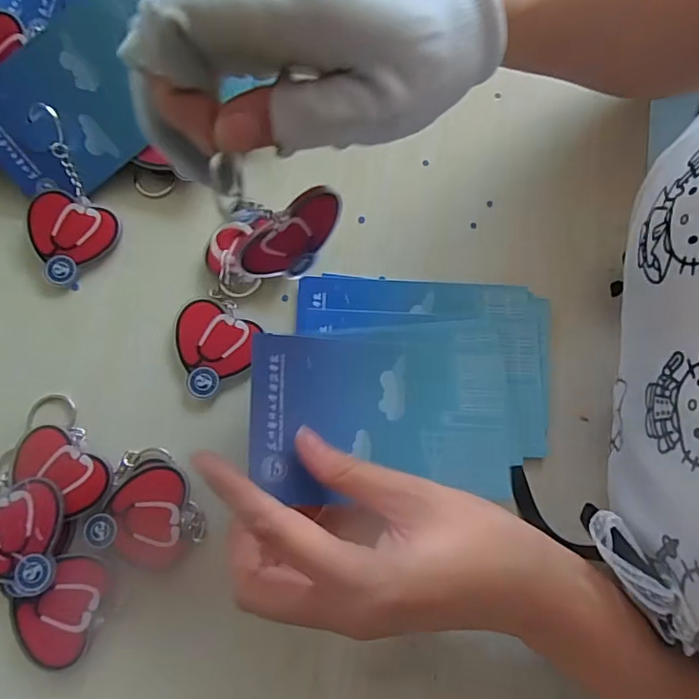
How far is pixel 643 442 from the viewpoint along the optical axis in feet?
0.739

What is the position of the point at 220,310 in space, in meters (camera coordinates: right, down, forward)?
(-0.073, -0.022, 0.292)

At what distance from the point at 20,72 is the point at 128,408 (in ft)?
0.657

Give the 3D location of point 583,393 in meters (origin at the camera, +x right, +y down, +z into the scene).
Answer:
(0.138, 0.026, 0.304)

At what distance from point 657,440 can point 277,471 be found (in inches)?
6.40

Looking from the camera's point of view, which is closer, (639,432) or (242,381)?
(639,432)

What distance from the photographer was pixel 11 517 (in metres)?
0.252

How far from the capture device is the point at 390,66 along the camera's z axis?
16.4cm

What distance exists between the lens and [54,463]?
0.853ft

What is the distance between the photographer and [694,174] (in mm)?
205

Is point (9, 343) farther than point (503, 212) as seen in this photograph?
No

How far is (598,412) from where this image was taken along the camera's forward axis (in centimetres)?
29.7

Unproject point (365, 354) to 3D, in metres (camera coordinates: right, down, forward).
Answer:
(0.008, 0.003, 0.261)

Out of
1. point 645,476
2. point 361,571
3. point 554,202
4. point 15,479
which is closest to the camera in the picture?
point 361,571

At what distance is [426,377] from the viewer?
0.879ft

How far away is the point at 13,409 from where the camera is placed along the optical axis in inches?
10.93

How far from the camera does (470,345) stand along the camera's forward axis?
0.287 meters

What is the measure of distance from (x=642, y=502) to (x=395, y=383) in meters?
0.119

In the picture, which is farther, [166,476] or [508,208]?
[508,208]

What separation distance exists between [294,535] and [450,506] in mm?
62

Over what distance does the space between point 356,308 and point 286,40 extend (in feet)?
0.519

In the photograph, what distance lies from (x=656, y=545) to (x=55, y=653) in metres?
0.270

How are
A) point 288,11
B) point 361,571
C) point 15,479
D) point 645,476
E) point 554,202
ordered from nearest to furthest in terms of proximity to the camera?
point 288,11 → point 361,571 → point 645,476 → point 15,479 → point 554,202
